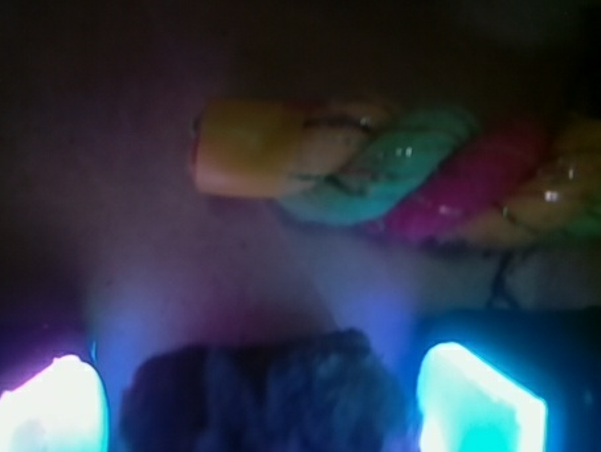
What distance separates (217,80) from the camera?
8.9 centimetres

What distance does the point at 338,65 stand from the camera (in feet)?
0.303

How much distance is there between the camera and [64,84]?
0.084 meters

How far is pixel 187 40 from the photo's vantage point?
8.8 cm

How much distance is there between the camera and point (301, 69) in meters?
0.091
